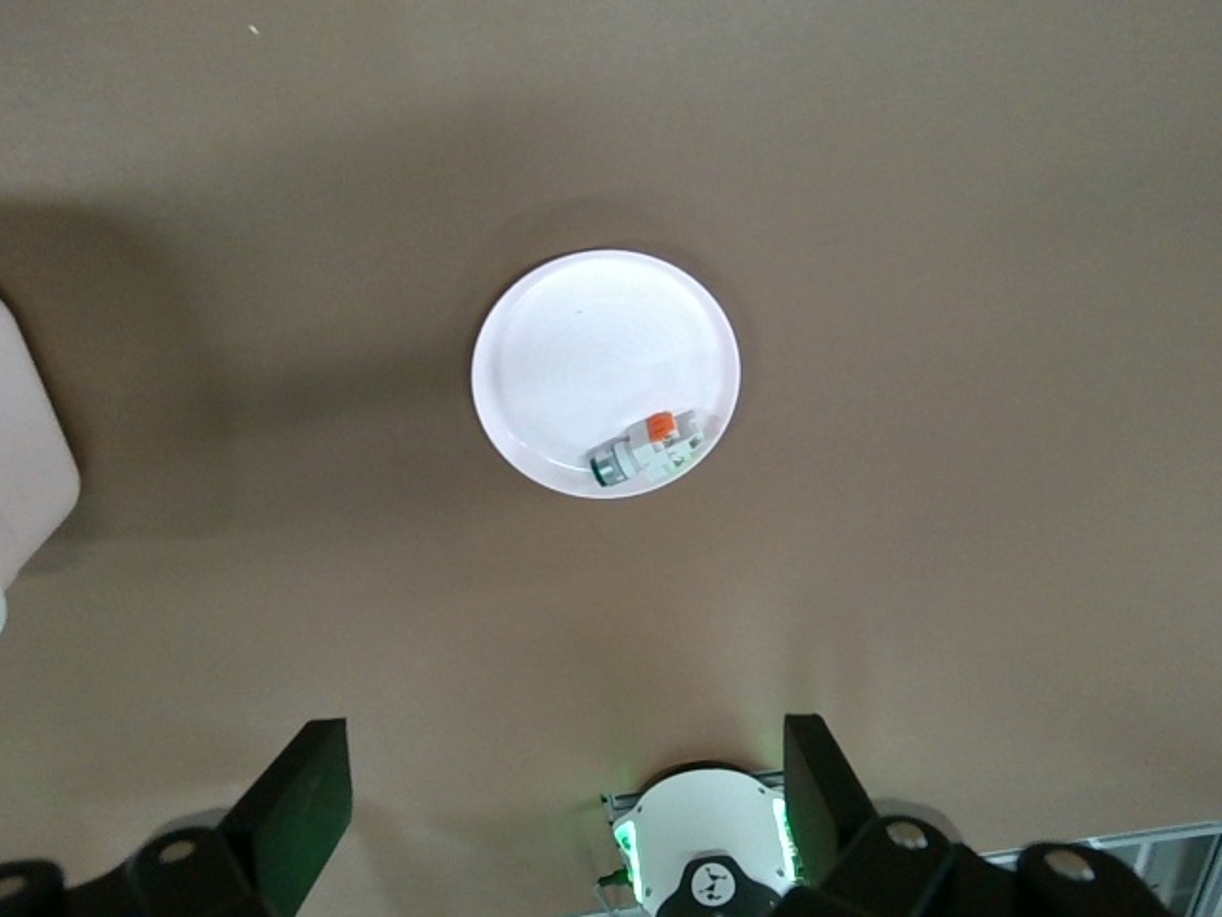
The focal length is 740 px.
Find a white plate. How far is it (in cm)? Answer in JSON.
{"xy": [608, 339], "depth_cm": 51.0}
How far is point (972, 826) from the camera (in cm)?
80.6
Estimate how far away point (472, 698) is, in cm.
67.2
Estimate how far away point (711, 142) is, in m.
0.455
